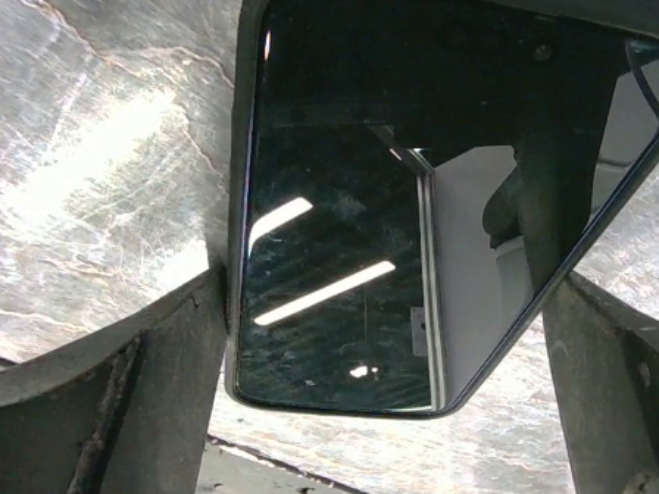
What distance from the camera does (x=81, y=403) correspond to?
0.083m

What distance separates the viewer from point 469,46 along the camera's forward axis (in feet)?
0.277

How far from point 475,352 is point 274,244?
0.068 m

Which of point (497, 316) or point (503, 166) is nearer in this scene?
point (503, 166)

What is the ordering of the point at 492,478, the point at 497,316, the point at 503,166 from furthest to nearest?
the point at 492,478 → the point at 497,316 → the point at 503,166

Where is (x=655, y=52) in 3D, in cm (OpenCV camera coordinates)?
(5.0, -3.0, 8.2)

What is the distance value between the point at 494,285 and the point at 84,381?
0.288ft

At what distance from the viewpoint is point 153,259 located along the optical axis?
149 millimetres

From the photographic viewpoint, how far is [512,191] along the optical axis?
108mm

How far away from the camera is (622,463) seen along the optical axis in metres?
0.094

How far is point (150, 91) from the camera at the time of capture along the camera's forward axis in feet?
0.354

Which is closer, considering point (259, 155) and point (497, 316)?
point (259, 155)

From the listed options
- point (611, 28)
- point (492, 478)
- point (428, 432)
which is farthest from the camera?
point (492, 478)

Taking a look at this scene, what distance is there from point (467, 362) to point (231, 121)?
96 mm

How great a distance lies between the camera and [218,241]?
14.2cm

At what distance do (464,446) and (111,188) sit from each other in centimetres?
18.6

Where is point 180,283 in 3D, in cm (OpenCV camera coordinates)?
(-3.9, 0.9, 15.7)

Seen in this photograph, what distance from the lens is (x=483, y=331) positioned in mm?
149

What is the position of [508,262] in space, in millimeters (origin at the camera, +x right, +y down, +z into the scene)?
(40, 3, 126)

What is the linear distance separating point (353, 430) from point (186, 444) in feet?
0.409

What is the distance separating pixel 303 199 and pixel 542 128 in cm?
4.7

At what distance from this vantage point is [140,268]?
0.501ft

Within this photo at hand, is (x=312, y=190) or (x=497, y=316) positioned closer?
(x=312, y=190)
